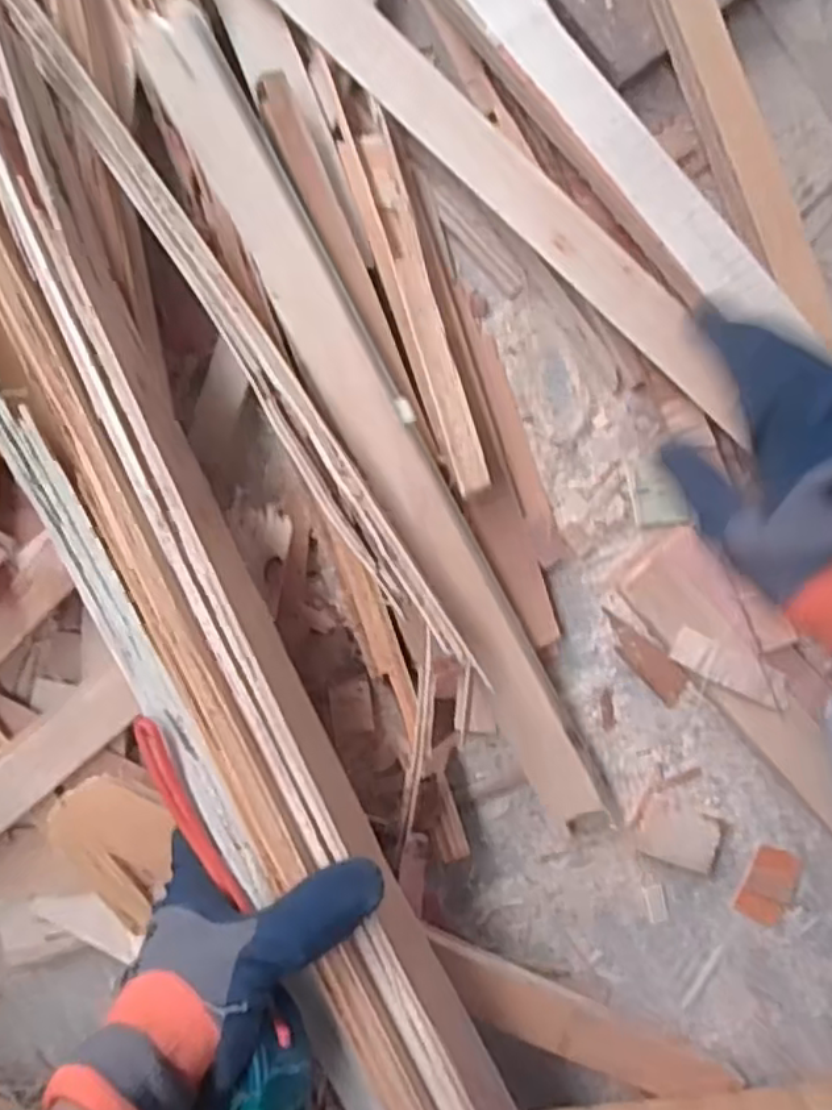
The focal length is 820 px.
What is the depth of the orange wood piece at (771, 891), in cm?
51.0
